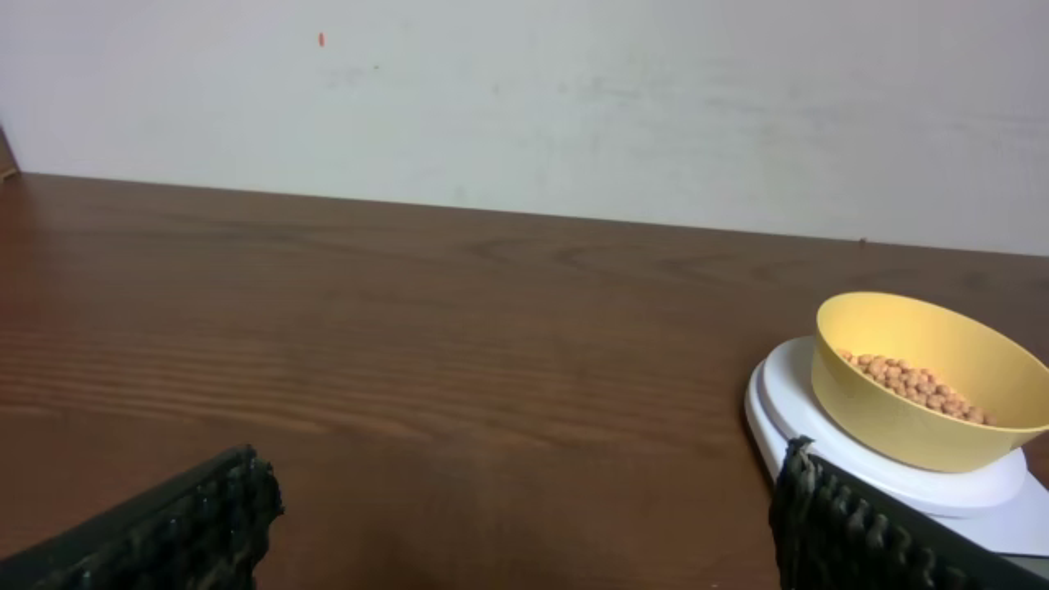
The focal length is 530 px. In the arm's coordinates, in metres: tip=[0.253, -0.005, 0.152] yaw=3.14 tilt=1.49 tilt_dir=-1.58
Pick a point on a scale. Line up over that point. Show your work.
Scale: pixel (989, 502)
Where the gripper would land: below the picture
Offset right in the picture ≈ 0.256 m
Offset up in the picture ≈ 0.117 m
Picture right, in the arm's axes = (cos(yaw), sin(yaw)) = (cos(3.14), sin(3.14)) = (-1.000, 0.002)
Picture up, in the arm's axes = (-sin(yaw), cos(yaw)) = (-0.002, -1.000)
Move = offset right × picture right + offset up × picture up = 0.256 × (-1.000, 0.002) + 0.117 × (-0.002, -1.000) = (-0.256, -0.116) m
New position = tip + move = (0.253, -0.005) + (-0.256, -0.116) = (-0.003, -0.121) m
Length of the move = √((-0.256)² + (-0.116)²) = 0.281 m
Lined up already (within 0.02 m)? 0.281 ≥ 0.02, so no
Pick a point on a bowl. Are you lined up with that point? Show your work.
Bowl: pixel (887, 325)
Where the gripper would land: below the picture
Offset right in the picture ≈ 0.241 m
Offset up in the picture ≈ 0.218 m
Picture right, in the arm's axes = (cos(yaw), sin(yaw)) = (cos(3.14), sin(3.14)) = (-1.000, 0.002)
Picture up, in the arm's axes = (-sin(yaw), cos(yaw)) = (-0.002, -1.000)
Move = offset right × picture right + offset up × picture up = 0.241 × (-1.000, 0.002) + 0.218 × (-0.002, -1.000) = (-0.241, -0.218) m
New position = tip + move = (0.253, -0.005) + (-0.241, -0.218) = (0.012, -0.223) m
Length of the move = √((-0.241)² + (-0.218)²) = 0.325 m
Lined up (within 0.02 m)? 0.325 ≥ 0.02, so no
